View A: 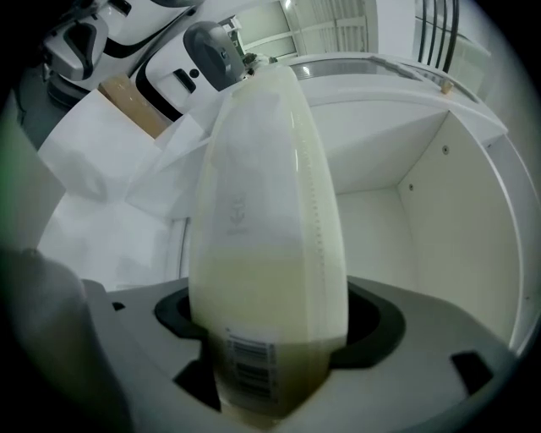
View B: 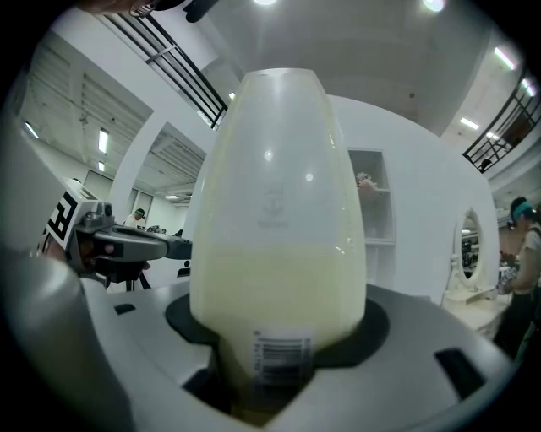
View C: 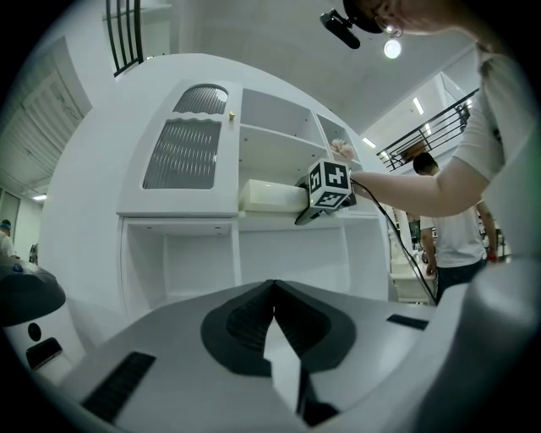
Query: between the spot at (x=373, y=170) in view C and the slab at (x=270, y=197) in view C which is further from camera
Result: the spot at (x=373, y=170) in view C
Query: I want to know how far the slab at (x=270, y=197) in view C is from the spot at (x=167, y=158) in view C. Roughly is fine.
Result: about 283 millimeters
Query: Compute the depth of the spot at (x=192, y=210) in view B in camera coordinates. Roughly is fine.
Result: about 1448 millimeters
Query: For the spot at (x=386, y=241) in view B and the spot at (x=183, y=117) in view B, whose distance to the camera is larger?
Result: the spot at (x=183, y=117) in view B
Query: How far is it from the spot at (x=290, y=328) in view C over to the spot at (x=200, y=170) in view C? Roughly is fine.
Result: about 335 millimeters
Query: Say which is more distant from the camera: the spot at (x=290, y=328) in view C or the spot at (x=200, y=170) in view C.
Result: the spot at (x=200, y=170) in view C
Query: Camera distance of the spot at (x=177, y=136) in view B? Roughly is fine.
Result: about 1303 millimeters
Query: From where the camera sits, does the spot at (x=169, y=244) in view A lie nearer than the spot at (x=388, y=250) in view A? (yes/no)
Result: no
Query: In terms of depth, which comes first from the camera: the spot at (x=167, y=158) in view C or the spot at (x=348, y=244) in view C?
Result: the spot at (x=167, y=158) in view C
